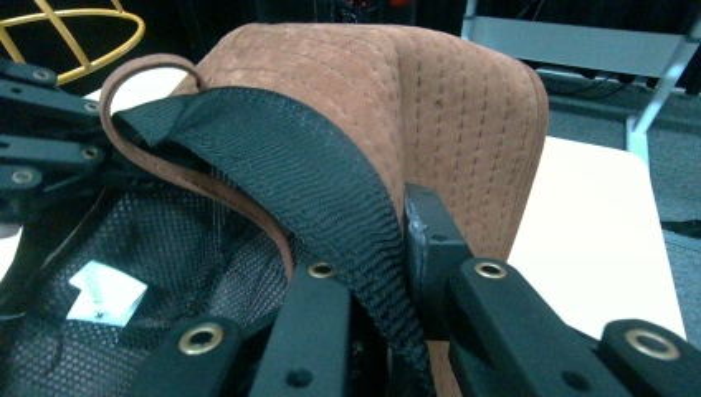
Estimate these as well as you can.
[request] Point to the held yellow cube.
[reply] not visible
[request] Locate the white label with one point.
[reply] [106, 293]
